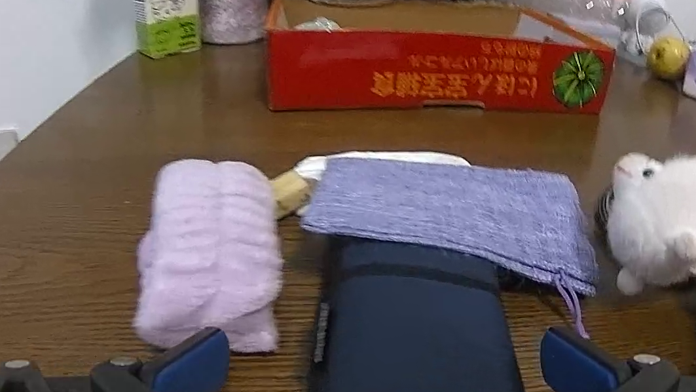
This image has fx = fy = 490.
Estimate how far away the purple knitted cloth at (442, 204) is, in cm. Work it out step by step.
Physical size: about 13.6 cm
Edge pixels: (325, 174), (589, 242)
Size in the image = sqrt((589 - 325)^2 + (242 - 174)^2) = 273 px
Depth = focal length * physical size / size in the image = 490 * 13.6 / 273 = 24.4 cm
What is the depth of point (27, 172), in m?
0.301
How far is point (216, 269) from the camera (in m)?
0.173
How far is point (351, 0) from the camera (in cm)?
57.7
